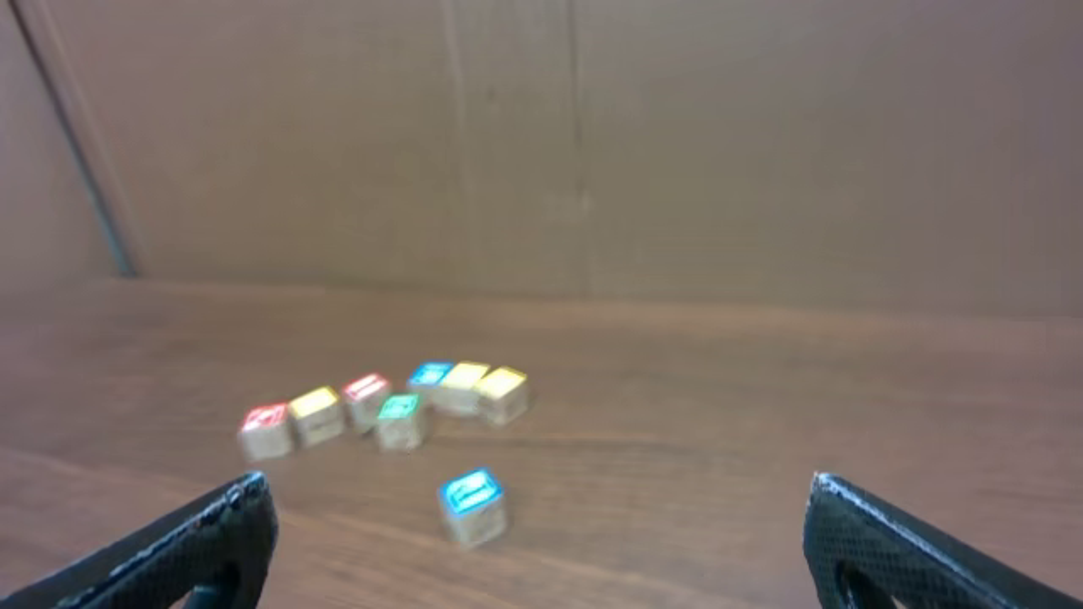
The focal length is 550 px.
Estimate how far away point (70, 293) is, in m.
0.86
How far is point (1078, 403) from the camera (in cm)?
39.9
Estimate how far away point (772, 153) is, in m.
0.54
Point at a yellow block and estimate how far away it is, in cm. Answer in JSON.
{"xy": [322, 398], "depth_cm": 44.8}
